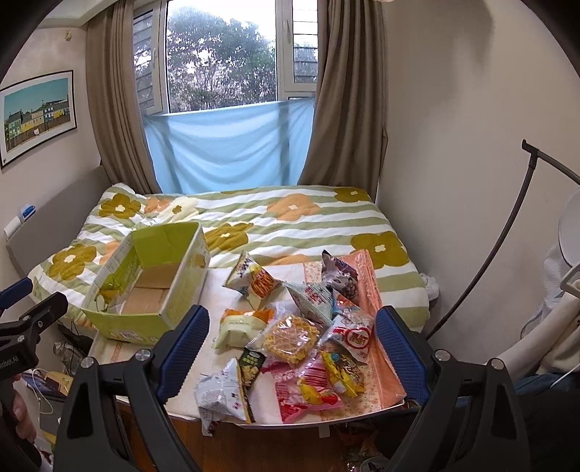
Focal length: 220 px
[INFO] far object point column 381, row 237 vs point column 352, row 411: Point column 381, row 237
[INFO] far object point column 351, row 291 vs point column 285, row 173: Point column 285, row 173
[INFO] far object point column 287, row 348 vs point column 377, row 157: Point column 377, row 157
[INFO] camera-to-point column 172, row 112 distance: 1410 millimetres
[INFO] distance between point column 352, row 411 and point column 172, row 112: 2098 millimetres
